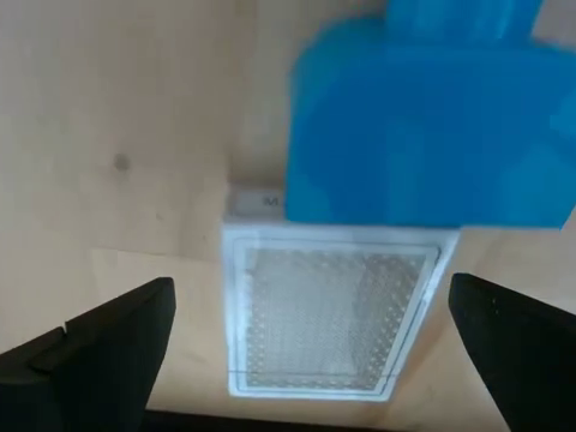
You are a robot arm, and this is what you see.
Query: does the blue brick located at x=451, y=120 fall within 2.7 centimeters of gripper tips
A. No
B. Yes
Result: A.
